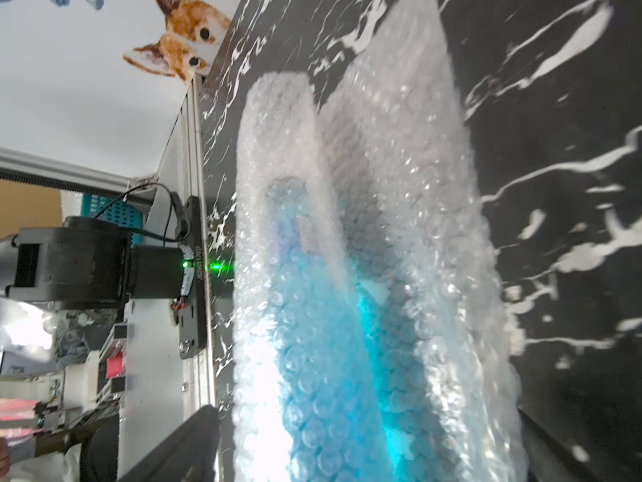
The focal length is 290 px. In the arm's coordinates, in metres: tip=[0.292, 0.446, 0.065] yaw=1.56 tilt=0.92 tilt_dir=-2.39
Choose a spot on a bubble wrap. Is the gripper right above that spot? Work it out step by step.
Bubble wrap: at (417, 389)
Where the gripper would land: (430, 390)
Gap right in the image: about -0.006 m
Gap up in the image: about 0.000 m
Image right, in the arm's axes = (cos(yaw), sin(yaw)) = (cos(1.56), sin(1.56)) = (0.011, 1.000)
Image up, in the arm's axes = (-sin(yaw), cos(yaw)) = (-1.000, 0.011)
Move = gap right * image right + gap up * image up = -0.006 * (0.011, 1.000) + 0.000 * (-1.000, 0.011) = (0.000, -0.006) m
Target = tip + move = (0.292, 0.446) + (0.000, -0.006) = (0.292, 0.440) m
Distance to move = sqrt(0.000^2 + (-0.006)^2) = 0.006 m
Lined up (within 0.02 m)? 0.006 < 0.02, so yes
